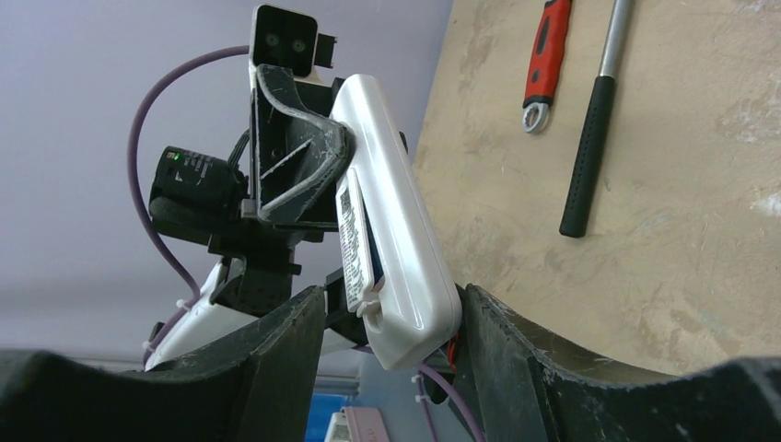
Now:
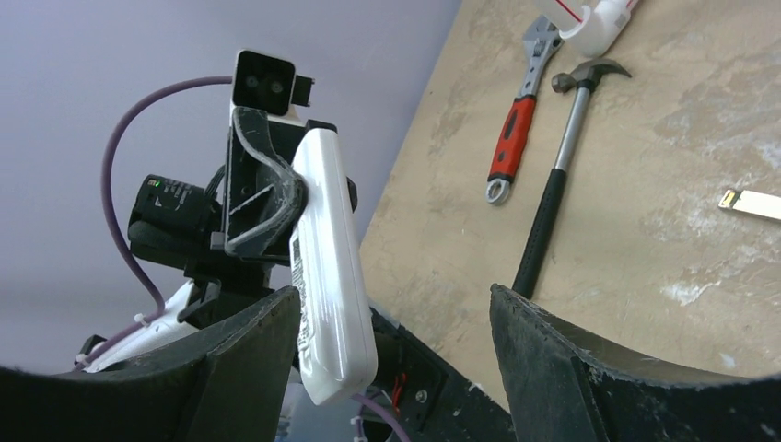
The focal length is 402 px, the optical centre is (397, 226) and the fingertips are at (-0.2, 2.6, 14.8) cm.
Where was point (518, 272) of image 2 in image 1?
[566, 207]
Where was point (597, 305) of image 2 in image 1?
[665, 234]
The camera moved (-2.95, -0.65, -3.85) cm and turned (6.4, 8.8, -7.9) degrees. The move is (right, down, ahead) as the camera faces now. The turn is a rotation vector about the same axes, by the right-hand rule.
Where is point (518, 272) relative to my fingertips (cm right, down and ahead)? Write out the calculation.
In image 1: (566, 207)
Lens distortion: small
Without the rotation = (566, 207) rotated by (-6.4, -8.8, 7.9) degrees = (496, 270)
Disparity in x = 496 − 518 = -22 px
Pixels from centre = 496 − 397 = 99 px
Depth = (focal length × move right − pixels from centre × move ahead) / disparity = (402 × (-2.95) − 99 × (-3.85)) / (-22) = (-1185.9 − (-381.15)) / (-22) = -804.75 / (-22) = 36.6 cm
Right of the camera = (x − centre x) × depth / focal length = (518 − 397) × 36.6 / 402 = 11.0 cm
Down from the camera = (y − centre y) × depth / focal length = (272 − 226) × 36.6 / 402 = 4.2 cm
From the fingertips = (right, down, depth) − fingertips = (11.0, 4.2, 36.6) − (-0.2, 2.6, 14.8) = (11.2, 1.6, 21.8) cm
Is that point where the fingertips would close? no
